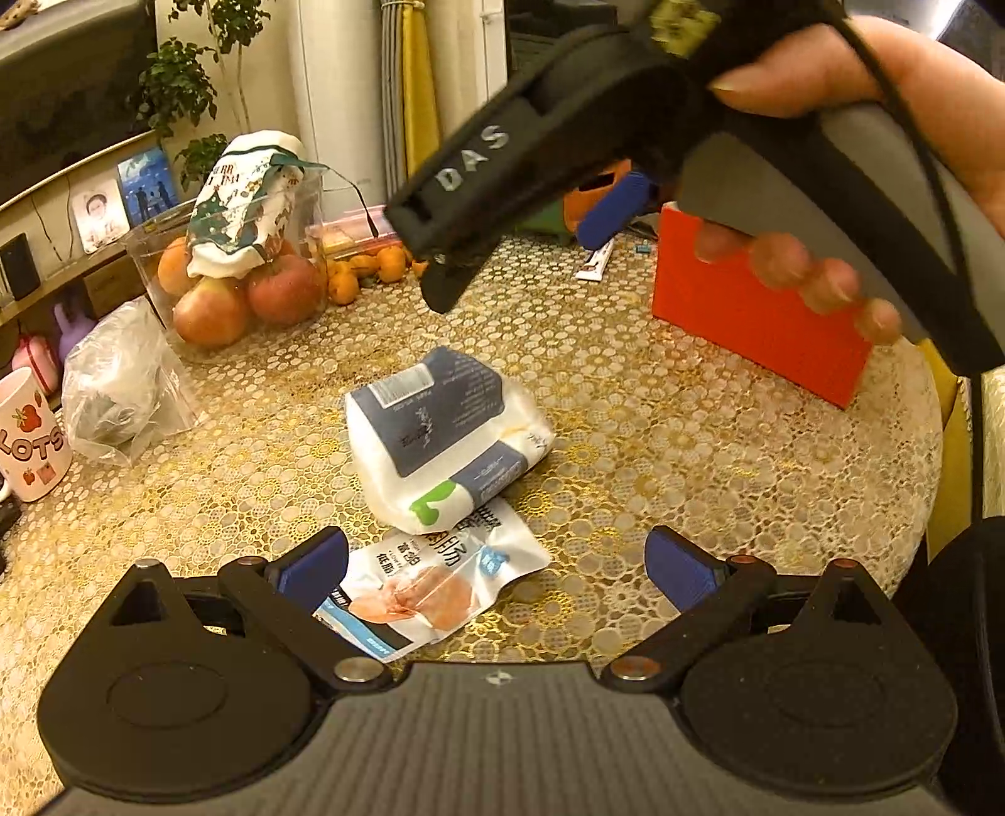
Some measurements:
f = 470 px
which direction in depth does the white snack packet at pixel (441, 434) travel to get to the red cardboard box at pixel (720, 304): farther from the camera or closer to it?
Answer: farther
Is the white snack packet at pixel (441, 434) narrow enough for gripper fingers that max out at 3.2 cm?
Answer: no
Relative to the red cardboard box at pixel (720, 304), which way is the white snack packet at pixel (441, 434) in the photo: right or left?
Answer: left
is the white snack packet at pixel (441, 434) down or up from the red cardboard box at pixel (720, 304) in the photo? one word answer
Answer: down
